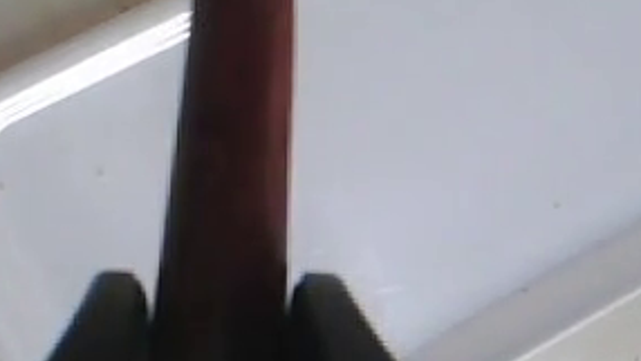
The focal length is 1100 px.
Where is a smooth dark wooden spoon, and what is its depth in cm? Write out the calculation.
Location: (223, 247)
Opposite edges: (187, 67), (292, 73)
Apparent size = √((292 − 187)² + (73 − 67)²) = 105 px
True size ≈ 1.0 cm
Distance from the camera = focal length × true size / apparent size = 1100 × 1.0 / 105 = 10.5 cm
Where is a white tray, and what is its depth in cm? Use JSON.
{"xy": [536, 68], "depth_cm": 33.6}
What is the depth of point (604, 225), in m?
0.387
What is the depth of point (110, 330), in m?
0.101
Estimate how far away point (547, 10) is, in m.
0.327
